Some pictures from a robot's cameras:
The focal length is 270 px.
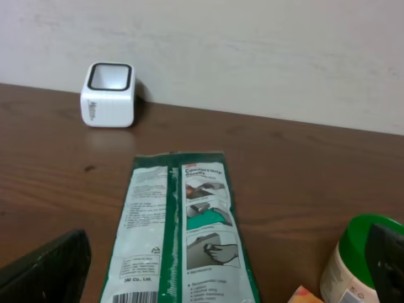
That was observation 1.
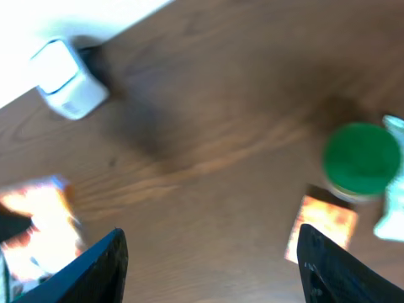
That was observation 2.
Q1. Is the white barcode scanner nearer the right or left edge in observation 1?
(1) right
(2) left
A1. 2

